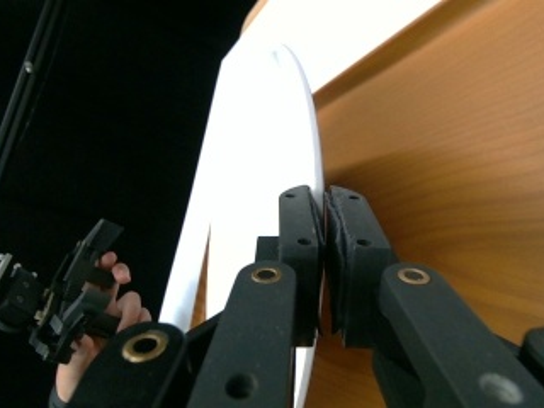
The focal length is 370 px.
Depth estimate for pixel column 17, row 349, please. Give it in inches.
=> around 42.5 in
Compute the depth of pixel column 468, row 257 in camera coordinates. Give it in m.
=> around 0.142 m
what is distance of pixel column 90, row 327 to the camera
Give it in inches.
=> around 14.5 in
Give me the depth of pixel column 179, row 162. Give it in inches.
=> around 52.5 in
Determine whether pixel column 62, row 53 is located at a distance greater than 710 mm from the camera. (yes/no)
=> yes
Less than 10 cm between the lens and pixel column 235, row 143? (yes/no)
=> no
